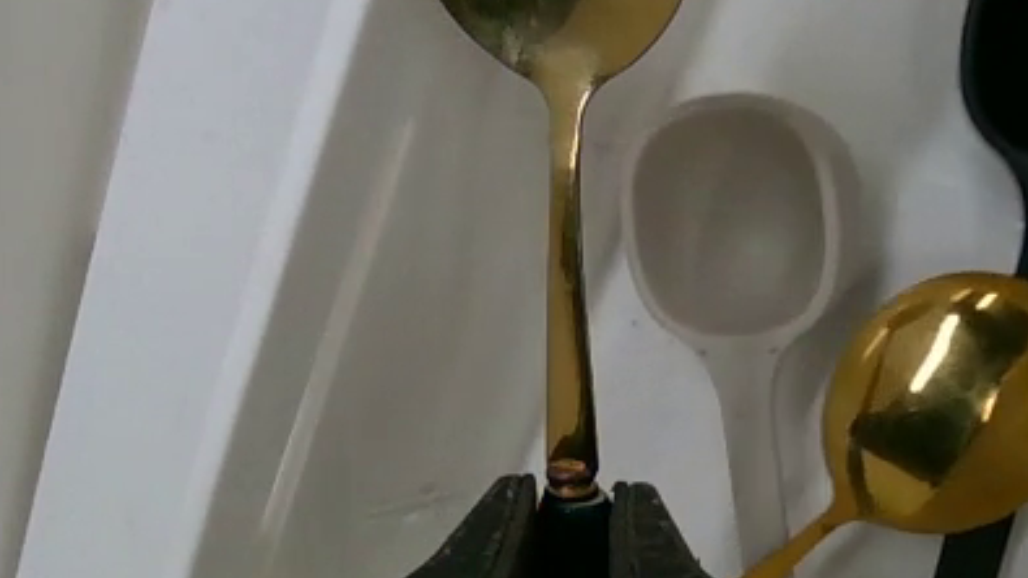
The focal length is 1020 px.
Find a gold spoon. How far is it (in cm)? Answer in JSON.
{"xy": [961, 391], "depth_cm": 17.1}
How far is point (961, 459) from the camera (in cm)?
17.2
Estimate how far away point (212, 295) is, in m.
0.31
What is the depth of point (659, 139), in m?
0.20
